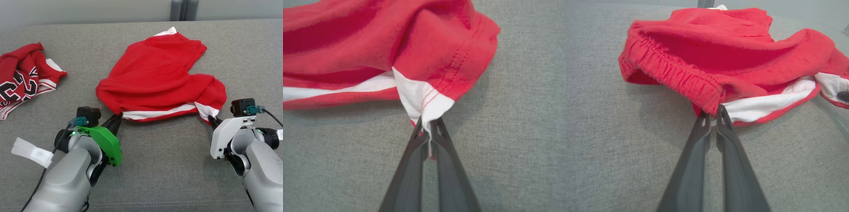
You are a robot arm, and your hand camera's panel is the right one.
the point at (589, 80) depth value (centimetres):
15.4
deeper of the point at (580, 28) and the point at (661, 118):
point at (580, 28)
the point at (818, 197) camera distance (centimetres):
15.0
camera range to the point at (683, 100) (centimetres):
16.5
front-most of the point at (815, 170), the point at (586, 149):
point at (586, 149)
